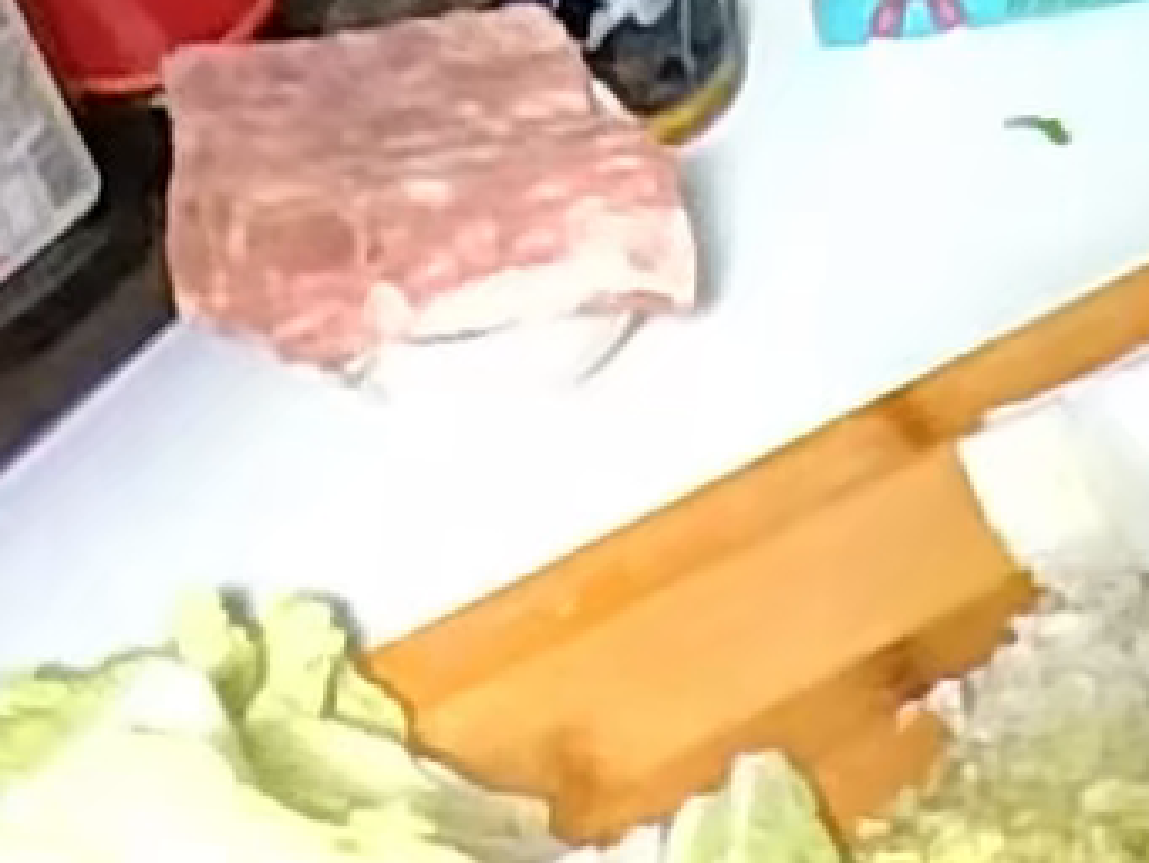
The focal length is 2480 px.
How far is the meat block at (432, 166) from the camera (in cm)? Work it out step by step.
Opposite edges: (164, 230), (677, 159)
Actual size: about 13.2 cm
Size in pixels = sqrt((677 - 164)^2 + (230 - 159)^2) = 518 px
Depth = focal length * actual size / size in pixels = 2480 * 13.2 / 518 = 63.2 cm
